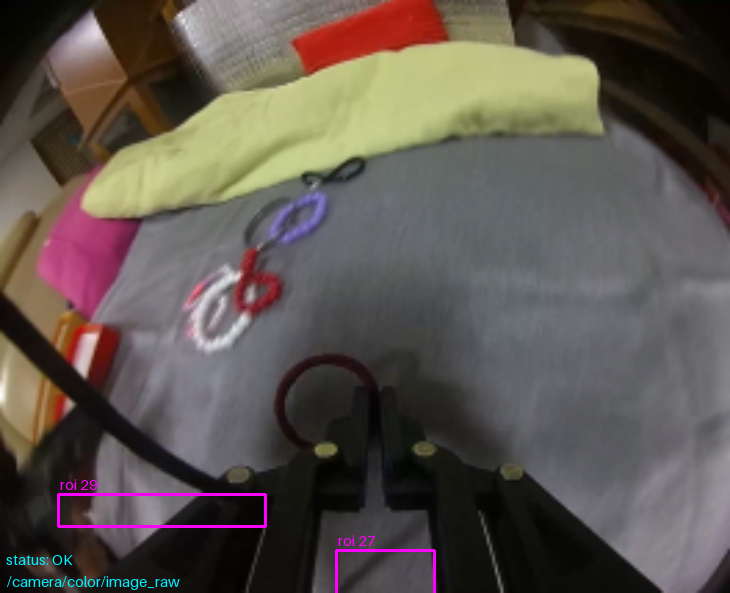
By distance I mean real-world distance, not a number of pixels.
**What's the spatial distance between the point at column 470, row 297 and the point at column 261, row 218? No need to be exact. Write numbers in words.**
twenty-three centimetres

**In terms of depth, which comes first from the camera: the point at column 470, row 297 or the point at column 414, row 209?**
the point at column 470, row 297

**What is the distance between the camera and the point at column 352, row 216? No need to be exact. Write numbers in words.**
twenty-two centimetres

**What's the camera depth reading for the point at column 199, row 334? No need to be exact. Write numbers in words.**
nineteen centimetres

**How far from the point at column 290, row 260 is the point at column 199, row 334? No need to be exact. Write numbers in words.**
nine centimetres

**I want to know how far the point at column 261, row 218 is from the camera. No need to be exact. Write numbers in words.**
twenty-seven centimetres

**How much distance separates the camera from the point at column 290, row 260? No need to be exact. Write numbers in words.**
twenty-one centimetres

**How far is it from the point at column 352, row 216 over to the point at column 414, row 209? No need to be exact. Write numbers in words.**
five centimetres

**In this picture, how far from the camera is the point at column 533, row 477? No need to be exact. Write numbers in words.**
nine centimetres

